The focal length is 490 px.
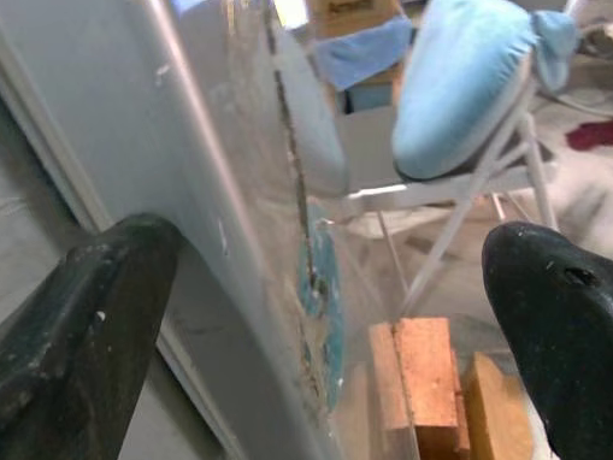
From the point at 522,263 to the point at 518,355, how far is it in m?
0.018

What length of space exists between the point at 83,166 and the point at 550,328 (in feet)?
0.280

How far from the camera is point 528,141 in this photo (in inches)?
29.96

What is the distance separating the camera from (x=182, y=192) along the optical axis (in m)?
0.091

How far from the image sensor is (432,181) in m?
0.802

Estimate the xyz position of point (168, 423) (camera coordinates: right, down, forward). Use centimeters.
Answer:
(-3.6, 5.0, 12.8)

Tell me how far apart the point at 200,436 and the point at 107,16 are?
0.350ft

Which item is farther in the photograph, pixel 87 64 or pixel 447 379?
pixel 447 379

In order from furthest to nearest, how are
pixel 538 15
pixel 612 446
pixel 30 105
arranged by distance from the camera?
pixel 538 15 > pixel 30 105 > pixel 612 446

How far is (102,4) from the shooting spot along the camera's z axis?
3.05 inches

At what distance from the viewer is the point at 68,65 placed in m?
0.081

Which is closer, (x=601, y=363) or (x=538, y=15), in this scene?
(x=601, y=363)

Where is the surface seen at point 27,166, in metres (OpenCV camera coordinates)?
(-0.056, -0.013, 0.096)

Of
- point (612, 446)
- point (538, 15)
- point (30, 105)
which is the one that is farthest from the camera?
point (538, 15)

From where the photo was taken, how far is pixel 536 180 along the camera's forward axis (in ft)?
2.624

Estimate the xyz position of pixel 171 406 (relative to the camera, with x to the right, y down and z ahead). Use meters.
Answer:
(-0.035, 0.045, 0.126)

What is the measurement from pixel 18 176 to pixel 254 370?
65mm

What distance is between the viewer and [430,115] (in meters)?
0.756

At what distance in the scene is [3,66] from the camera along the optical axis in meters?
0.083

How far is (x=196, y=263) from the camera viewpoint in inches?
3.83

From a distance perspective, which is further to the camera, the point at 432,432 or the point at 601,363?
the point at 432,432

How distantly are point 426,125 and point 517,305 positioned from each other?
70.2 cm

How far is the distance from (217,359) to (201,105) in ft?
0.187
